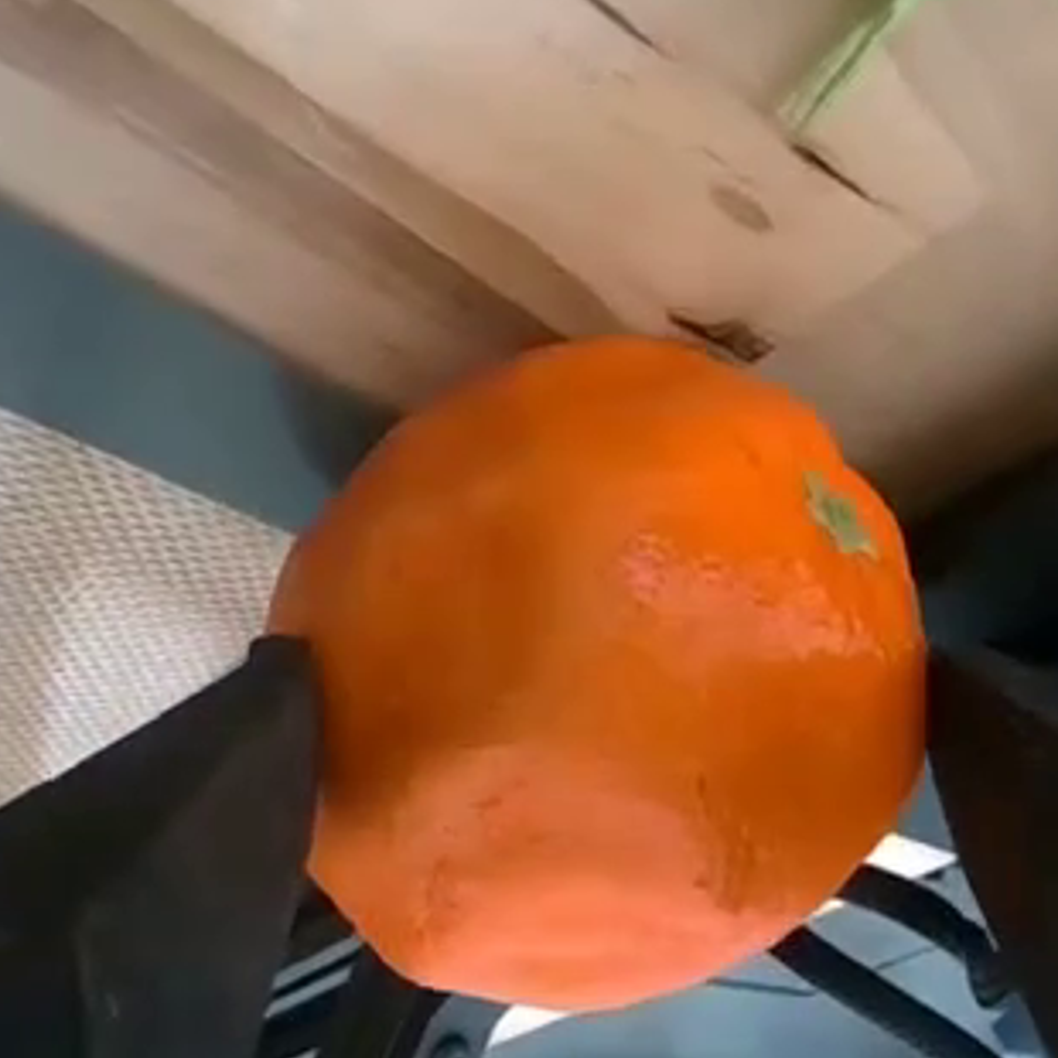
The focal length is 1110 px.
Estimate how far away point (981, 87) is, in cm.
11.5
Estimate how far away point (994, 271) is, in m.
0.14
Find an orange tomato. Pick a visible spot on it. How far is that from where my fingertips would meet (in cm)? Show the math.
Where the fingertips would meet: pixel (645, 684), depth ~ 10.9 cm
Orange tomato: pixel (612, 674), depth ~ 9.2 cm
Forward = object depth - fingertip depth = 9.2 - 10.9 = -1.7 cm
Right of the fingertips ~ -0.4 cm
Down from the fingertips ~ -0.4 cm
Total distance = sqrt(forward**2 + right**2 + down**2) = sqrt((-1.7)**2 + (-0.4)**2 + (-0.4)**2) = 1.8 cm
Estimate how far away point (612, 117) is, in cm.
11.0
